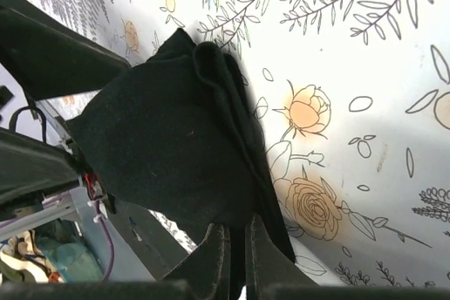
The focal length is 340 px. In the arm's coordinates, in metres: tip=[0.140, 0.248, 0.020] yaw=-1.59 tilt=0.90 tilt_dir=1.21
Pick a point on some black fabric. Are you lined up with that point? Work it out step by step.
Black fabric: pixel (169, 139)
Spot straight below the gripper: (268, 206)
Error right in the picture ≈ -0.026 m
Error up in the picture ≈ 0.036 m
Picture right, in the arm's axes = (cos(yaw), sin(yaw)) = (cos(-1.59), sin(-1.59)) = (-0.019, -1.000)
Picture up, in the arm's axes = (-sin(yaw), cos(yaw)) = (1.000, -0.019)
Move = error right × picture right + error up × picture up = -0.026 × (-0.019, -1.000) + 0.036 × (1.000, -0.019) = (0.036, 0.025) m
Target = tip + move = (0.140, 0.248) + (0.036, 0.025) = (0.176, 0.273) m
Length of the move = √(0.036² + 0.025²) = 0.044 m
Lined up (within 0.02 m)? 0.044 ≥ 0.02, so no
